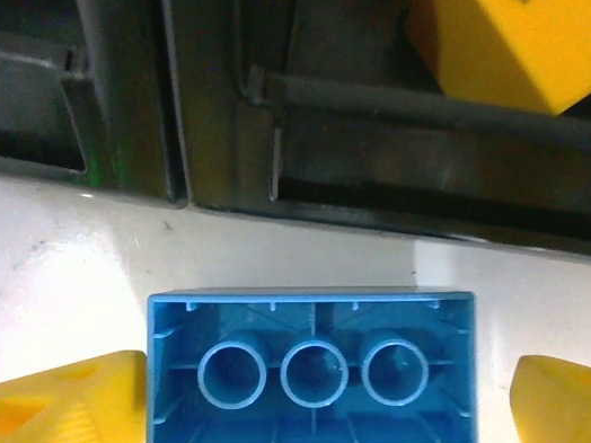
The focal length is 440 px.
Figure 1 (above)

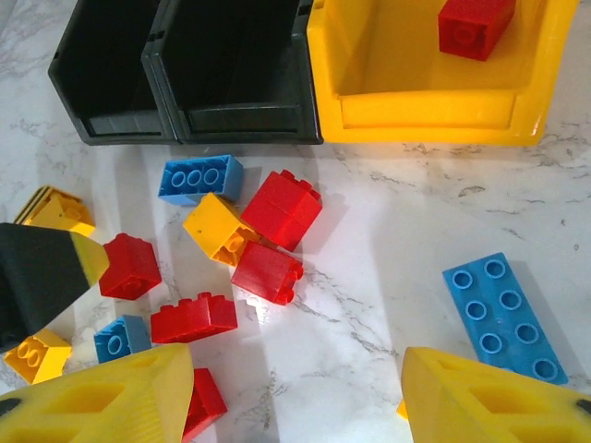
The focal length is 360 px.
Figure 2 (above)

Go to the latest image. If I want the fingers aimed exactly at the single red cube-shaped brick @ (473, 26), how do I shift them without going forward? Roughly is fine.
About 4 inches right and 4 inches up.
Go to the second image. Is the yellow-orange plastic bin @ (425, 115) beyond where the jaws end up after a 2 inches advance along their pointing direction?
Yes
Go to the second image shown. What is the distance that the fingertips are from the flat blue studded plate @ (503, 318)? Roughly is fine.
5 inches from the fingertips.
